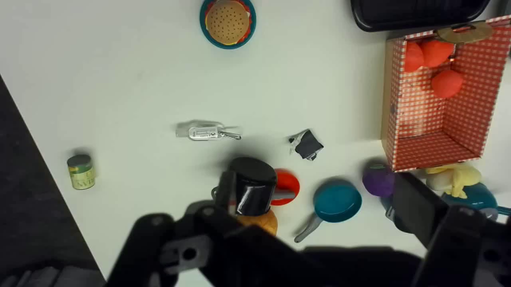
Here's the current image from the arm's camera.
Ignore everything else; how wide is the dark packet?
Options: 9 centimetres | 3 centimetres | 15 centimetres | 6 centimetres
6 centimetres
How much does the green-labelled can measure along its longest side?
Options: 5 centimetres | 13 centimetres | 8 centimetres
8 centimetres
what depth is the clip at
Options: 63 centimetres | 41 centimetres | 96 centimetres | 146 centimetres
63 centimetres
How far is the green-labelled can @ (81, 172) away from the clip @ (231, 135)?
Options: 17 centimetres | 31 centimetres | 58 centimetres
31 centimetres
